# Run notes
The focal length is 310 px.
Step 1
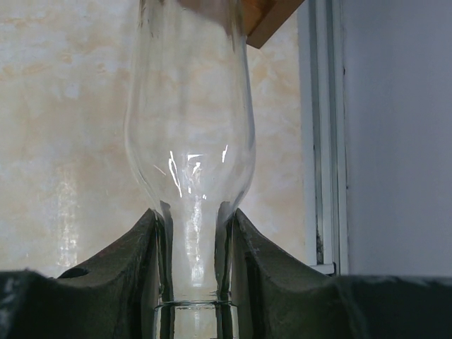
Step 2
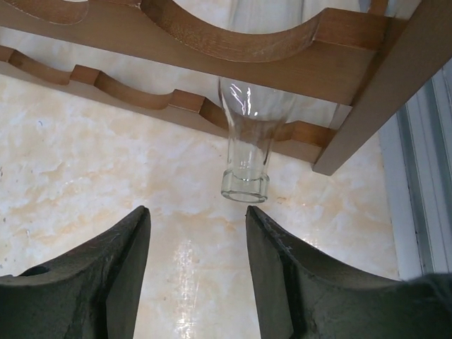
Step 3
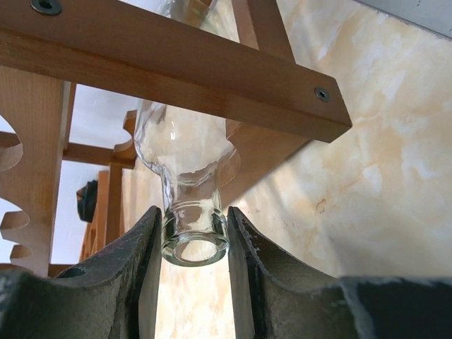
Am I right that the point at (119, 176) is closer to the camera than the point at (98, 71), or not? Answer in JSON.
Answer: {"estimate": false}
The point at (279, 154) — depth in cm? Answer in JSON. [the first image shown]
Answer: {"estimate_cm": 29.4}
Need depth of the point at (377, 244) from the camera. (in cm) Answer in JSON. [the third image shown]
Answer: {"estimate_cm": 12.0}
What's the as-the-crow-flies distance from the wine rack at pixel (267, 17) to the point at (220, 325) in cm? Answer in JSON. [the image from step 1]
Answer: {"estimate_cm": 22.1}
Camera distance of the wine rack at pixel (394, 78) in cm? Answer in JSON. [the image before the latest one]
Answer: {"estimate_cm": 10.2}
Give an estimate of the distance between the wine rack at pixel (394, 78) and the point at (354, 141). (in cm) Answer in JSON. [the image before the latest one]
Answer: {"estimate_cm": 6.3}
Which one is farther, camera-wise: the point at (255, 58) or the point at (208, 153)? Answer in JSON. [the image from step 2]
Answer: {"estimate": "point at (208, 153)"}
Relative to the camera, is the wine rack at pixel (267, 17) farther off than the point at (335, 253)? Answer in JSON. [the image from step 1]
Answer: {"estimate": false}
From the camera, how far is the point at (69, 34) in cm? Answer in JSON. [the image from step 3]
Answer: {"estimate_cm": 9.2}
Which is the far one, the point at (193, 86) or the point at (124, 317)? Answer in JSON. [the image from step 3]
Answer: {"estimate": "point at (193, 86)"}
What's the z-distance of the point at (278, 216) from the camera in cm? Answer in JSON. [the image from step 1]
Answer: {"estimate_cm": 29.3}
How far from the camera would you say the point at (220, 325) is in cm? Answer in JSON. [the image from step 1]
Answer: {"estimate_cm": 11.7}
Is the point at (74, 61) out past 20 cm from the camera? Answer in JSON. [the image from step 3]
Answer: {"estimate": false}
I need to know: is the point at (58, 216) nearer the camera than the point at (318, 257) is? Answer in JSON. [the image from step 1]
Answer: {"estimate": true}
